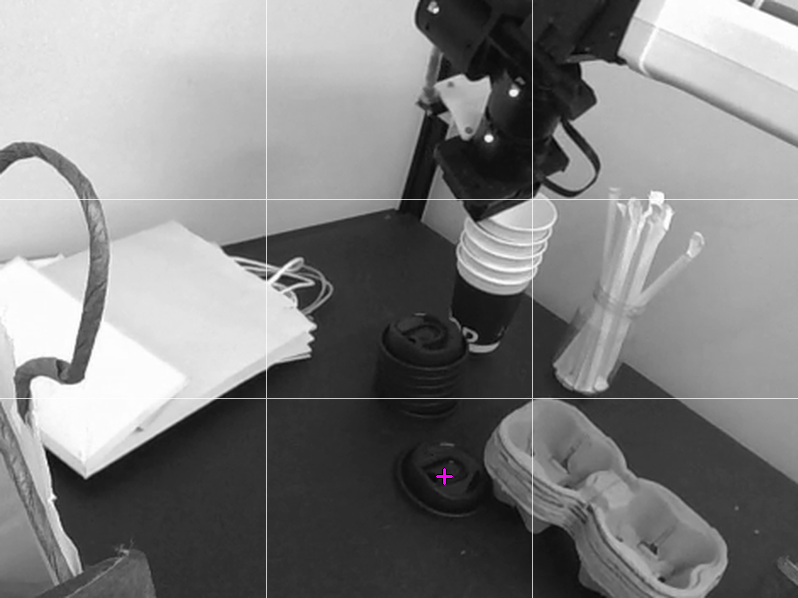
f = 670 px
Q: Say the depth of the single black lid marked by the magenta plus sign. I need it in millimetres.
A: 589 millimeters.
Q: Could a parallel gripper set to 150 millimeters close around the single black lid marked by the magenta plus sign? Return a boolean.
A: True
